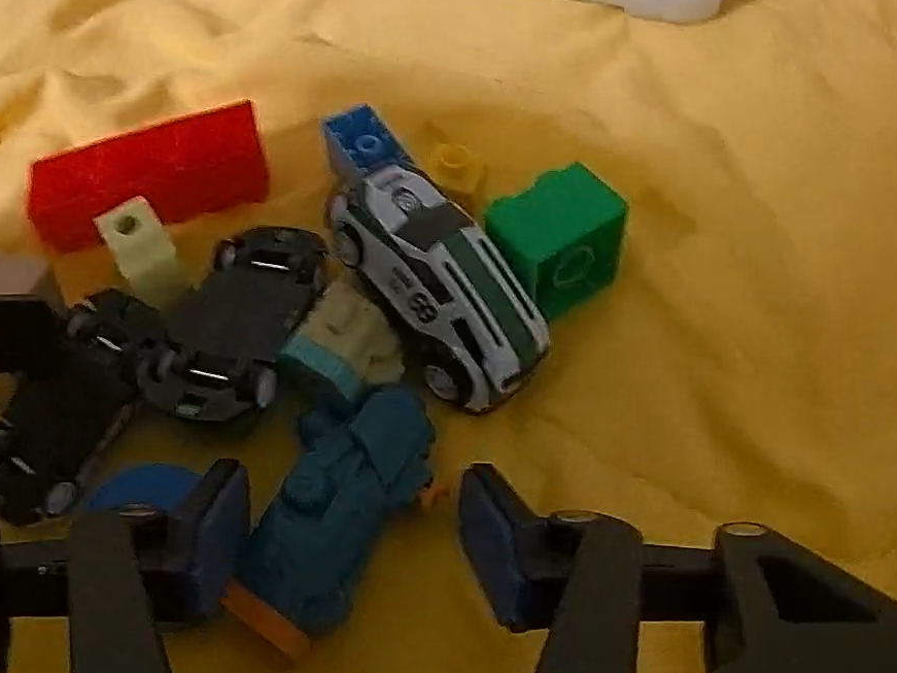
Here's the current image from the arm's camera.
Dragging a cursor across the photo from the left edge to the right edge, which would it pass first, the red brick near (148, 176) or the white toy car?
the red brick

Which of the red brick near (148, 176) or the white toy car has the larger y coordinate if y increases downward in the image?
the white toy car

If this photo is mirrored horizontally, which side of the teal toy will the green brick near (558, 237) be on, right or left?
left

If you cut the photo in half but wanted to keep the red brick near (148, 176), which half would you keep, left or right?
left

